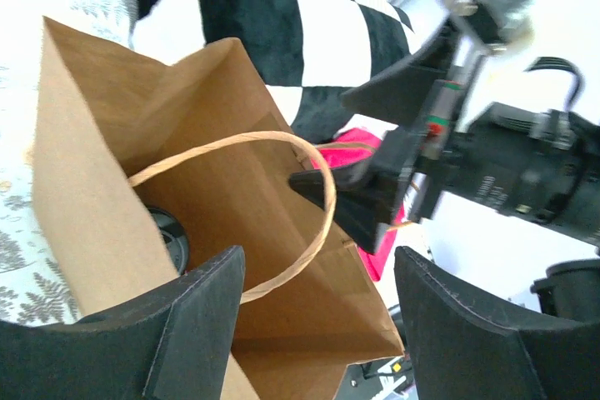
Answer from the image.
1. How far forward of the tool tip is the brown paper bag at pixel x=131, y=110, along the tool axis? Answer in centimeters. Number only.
12.6
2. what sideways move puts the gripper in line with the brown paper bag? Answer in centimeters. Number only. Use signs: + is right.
-13.3
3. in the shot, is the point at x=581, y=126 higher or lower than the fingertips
higher
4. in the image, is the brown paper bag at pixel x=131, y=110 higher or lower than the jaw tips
higher
